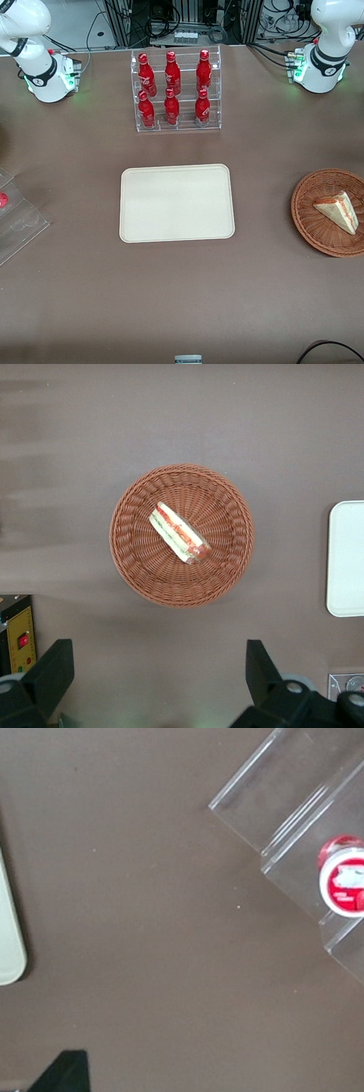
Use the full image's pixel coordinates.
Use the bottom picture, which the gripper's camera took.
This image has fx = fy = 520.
The Euclidean distance from pixel [173, 979] to the red gum canister at [353, 877] measures 0.309m.
In this photo, of the red gum canister at [353, 877] and pixel [14, 1068], the more distant one is pixel [14, 1068].
In camera coordinates, pixel [266, 828] has a depth of 0.563m.
Of pixel [42, 1067] and pixel [195, 920], the shallower in depth is pixel [195, 920].
Pixel [352, 1049] is at a depth of 0.625m.
Seen from the camera, pixel [173, 979] lies at a depth of 0.643m.
